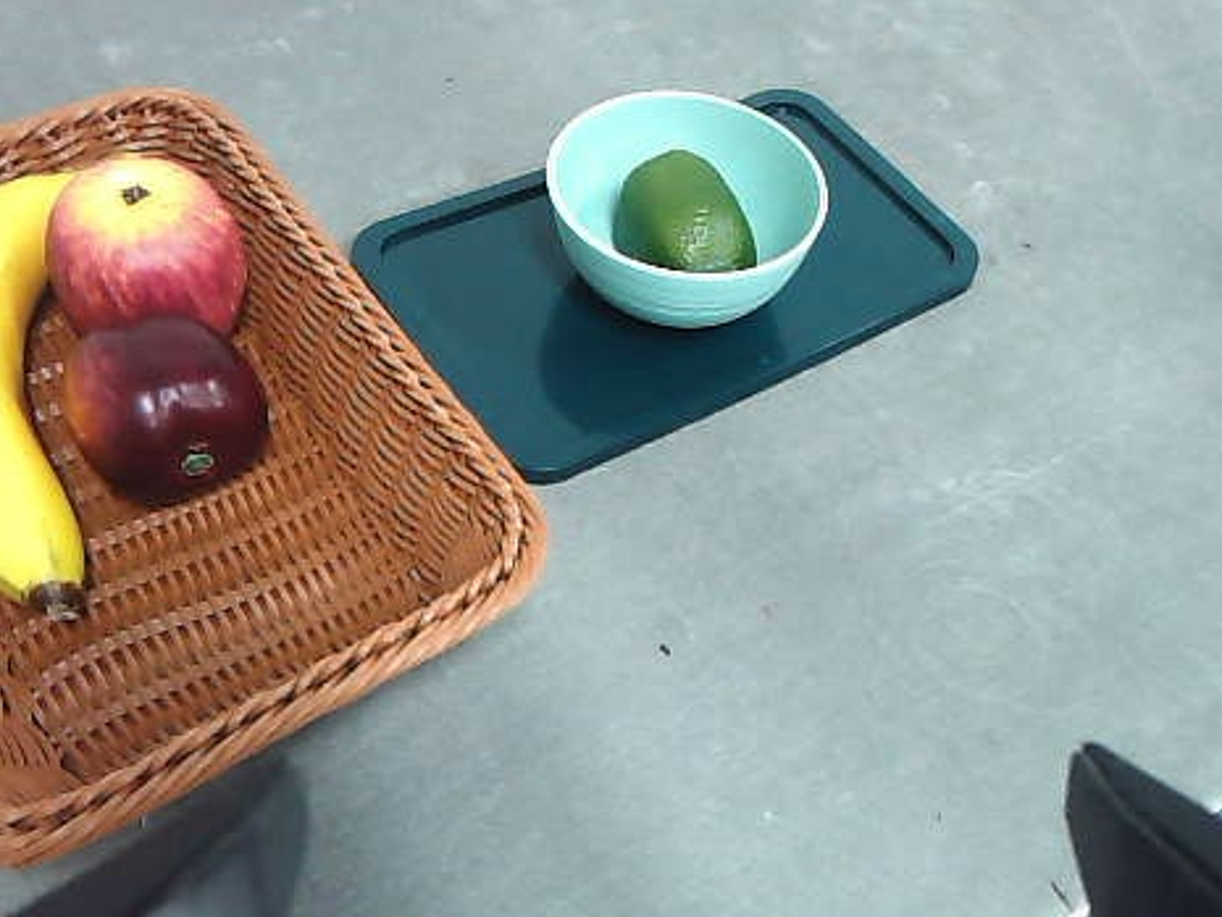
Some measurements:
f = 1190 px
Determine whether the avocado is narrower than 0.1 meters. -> yes
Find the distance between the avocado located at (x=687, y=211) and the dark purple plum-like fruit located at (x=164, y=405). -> 0.220 meters
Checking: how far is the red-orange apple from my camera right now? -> 0.422 meters
